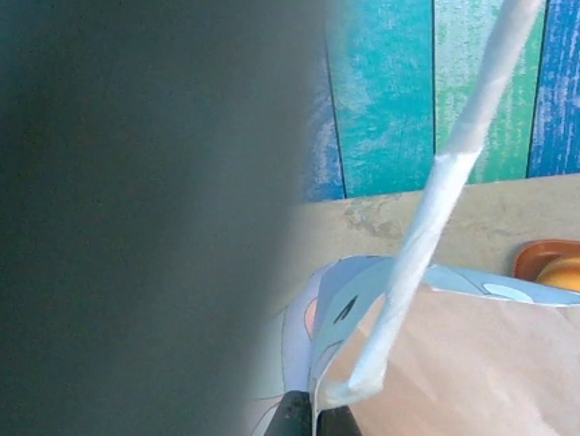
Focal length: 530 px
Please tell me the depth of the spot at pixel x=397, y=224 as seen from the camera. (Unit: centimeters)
The spot at pixel x=397, y=224 sits about 50.4 cm away.
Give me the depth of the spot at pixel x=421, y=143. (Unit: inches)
Its depth is about 20.7 in.
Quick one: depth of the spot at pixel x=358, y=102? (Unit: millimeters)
About 502 mm from the camera.
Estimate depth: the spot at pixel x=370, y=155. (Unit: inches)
Estimated at 21.1 in.
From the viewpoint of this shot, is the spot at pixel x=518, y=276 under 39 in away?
Yes
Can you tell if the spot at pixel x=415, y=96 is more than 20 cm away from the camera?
Yes
